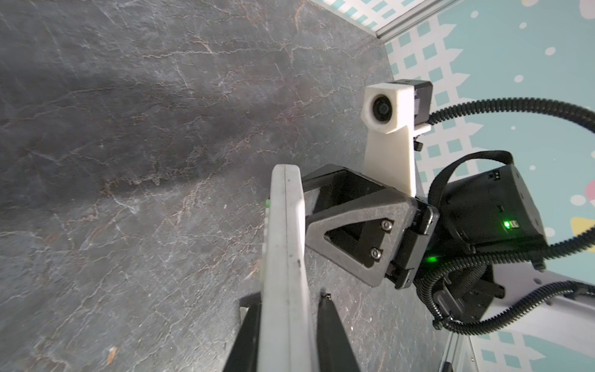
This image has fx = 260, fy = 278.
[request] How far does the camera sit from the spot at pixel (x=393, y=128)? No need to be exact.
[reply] The estimated depth of the spot at pixel (x=393, y=128) from the camera is 19 cm.
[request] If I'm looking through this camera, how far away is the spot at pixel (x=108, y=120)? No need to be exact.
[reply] From the lens, the spot at pixel (x=108, y=120) is about 18 cm away.
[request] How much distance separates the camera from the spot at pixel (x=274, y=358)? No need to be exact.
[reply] Looking through the camera, the spot at pixel (x=274, y=358) is about 6 cm away.
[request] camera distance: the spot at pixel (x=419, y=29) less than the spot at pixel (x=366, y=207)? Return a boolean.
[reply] false
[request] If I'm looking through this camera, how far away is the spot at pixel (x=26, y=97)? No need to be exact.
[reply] From the lens, the spot at pixel (x=26, y=97) is about 15 cm away.
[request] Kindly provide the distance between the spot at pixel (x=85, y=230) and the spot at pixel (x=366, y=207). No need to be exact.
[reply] The spot at pixel (x=366, y=207) lies at a distance from the spot at pixel (x=85, y=230) of about 18 cm.
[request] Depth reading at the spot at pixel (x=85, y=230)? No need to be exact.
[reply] The camera is separated from the spot at pixel (x=85, y=230) by 16 cm.
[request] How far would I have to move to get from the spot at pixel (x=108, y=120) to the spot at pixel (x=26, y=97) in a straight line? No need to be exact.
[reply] The distance separating the spot at pixel (x=108, y=120) and the spot at pixel (x=26, y=97) is roughly 4 cm.
